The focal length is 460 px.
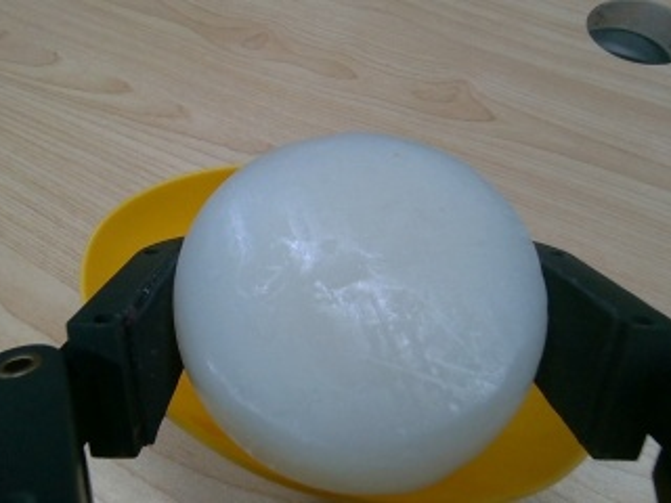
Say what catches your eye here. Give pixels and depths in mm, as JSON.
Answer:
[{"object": "yellow bowl", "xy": [128, 237], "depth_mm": 124}, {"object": "white ball", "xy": [359, 309], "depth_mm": 70}]

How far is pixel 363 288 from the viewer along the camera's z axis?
0.072 metres

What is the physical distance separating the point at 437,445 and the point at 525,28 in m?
0.239

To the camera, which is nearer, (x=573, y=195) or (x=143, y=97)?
(x=573, y=195)

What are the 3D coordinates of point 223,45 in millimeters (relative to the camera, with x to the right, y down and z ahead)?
(-59, -109, 236)

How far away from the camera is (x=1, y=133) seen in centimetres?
20.8

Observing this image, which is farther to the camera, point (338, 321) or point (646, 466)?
point (646, 466)

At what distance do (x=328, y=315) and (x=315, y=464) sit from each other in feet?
0.071

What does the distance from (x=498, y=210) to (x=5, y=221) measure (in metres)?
0.198

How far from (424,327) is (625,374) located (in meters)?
0.030

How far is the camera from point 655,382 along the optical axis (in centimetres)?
7.0

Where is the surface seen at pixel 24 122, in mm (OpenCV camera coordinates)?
(-151, -63, 212)

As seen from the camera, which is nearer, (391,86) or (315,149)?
(315,149)

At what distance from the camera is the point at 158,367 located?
0.074 metres

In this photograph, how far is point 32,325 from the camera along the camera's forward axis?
0.163m

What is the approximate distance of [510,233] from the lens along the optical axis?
3.18 inches

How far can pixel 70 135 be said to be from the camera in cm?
20.7

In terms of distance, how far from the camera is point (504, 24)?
241mm
